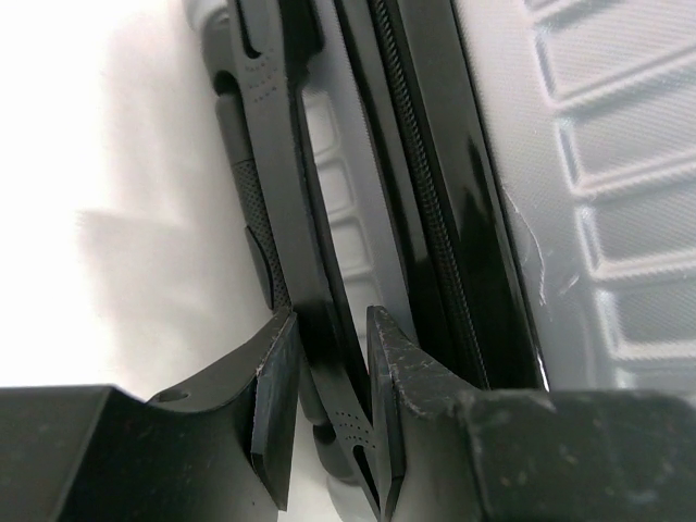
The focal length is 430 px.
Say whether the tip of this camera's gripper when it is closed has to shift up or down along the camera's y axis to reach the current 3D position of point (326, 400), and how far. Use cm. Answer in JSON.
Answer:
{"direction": "down", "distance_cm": 2.9}

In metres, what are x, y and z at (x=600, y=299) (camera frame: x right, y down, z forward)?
(0.075, 0.010, 0.127)

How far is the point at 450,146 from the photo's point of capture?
0.121 metres

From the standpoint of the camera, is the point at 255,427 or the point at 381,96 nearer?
the point at 255,427

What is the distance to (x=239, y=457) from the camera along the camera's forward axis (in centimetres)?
6.5

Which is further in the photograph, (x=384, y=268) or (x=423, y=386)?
(x=384, y=268)

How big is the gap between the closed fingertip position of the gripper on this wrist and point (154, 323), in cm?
7.9

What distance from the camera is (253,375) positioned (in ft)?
0.277

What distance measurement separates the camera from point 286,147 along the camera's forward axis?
129 mm

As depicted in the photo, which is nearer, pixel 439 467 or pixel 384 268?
pixel 439 467

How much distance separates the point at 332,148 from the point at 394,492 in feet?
0.337

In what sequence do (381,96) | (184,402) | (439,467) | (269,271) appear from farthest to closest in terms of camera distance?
(269,271) → (381,96) → (184,402) → (439,467)

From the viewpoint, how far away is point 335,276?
13.8 cm

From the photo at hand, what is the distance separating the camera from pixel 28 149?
14.8 centimetres

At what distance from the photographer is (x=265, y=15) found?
4.68 inches

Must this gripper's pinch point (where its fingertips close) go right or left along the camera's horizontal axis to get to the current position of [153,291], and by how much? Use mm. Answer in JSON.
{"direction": "left", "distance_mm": 76}

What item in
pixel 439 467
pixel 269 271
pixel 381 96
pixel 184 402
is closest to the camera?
pixel 439 467

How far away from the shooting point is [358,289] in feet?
0.481

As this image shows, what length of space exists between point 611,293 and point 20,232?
0.191 m

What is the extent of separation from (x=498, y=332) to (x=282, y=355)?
66mm

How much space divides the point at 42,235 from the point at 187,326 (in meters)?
0.064

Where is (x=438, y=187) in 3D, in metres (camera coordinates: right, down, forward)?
(0.025, -0.023, 0.122)

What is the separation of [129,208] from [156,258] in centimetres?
2.3

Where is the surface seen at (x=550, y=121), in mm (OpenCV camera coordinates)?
(58, -42, 122)

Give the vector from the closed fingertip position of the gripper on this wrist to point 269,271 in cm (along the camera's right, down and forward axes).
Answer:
(-2.5, -1.5, 1.0)

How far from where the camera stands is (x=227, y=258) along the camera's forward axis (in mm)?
204

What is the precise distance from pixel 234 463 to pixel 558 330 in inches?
4.28
